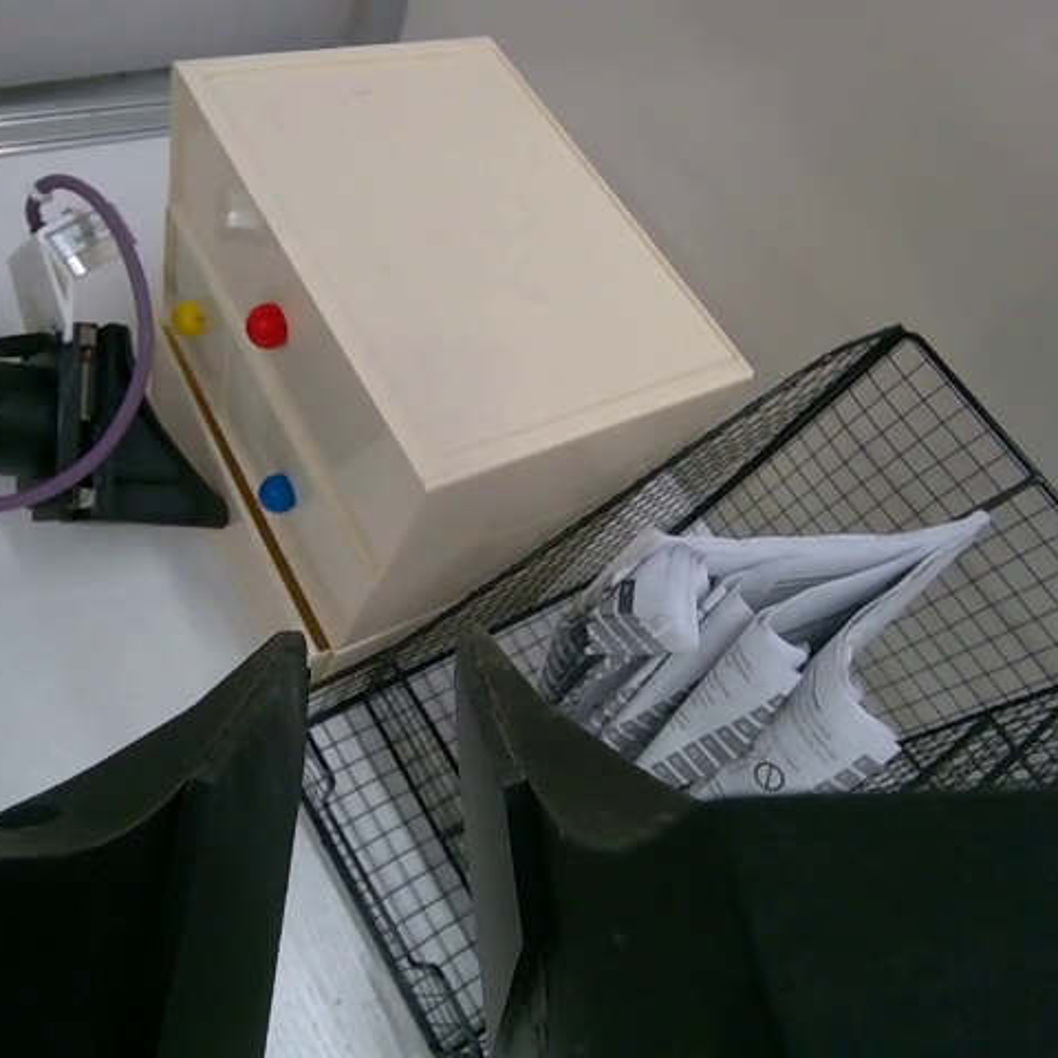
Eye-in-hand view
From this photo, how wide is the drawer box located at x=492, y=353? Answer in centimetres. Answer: Approximately 22.4 centimetres.
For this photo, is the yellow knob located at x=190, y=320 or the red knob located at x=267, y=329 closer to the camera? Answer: Looks like the red knob.
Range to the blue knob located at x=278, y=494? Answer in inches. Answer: Roughly 16.3 inches.
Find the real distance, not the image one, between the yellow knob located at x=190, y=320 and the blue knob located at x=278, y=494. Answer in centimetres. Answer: 11.2 centimetres
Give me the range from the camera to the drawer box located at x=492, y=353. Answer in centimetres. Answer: Roughly 33.6 centimetres.
